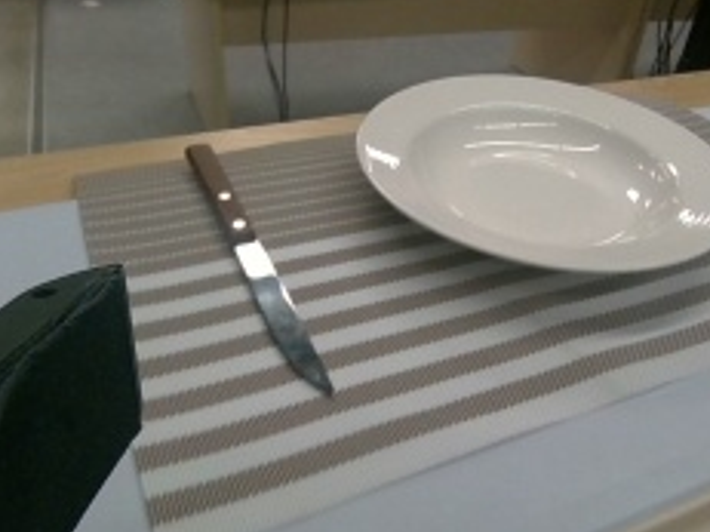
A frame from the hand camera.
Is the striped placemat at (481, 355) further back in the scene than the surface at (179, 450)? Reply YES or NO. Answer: YES
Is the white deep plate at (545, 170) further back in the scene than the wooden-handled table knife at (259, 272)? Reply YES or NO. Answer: YES
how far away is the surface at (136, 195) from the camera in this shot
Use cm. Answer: 39.0 centimetres
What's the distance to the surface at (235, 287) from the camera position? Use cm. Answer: 32.5 centimetres
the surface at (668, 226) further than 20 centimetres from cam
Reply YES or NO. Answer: YES
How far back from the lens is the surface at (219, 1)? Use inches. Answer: 57.9 inches
